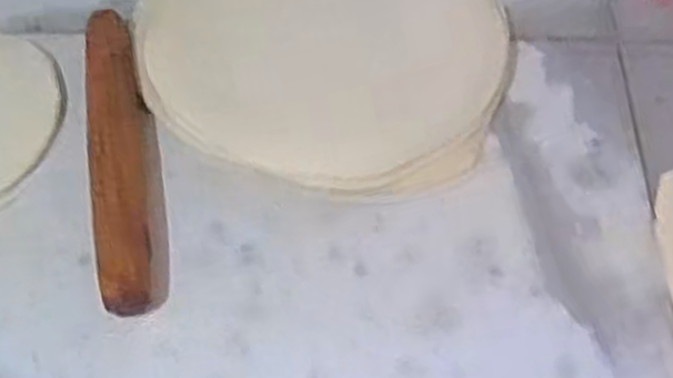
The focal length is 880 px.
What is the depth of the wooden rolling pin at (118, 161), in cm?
58.5
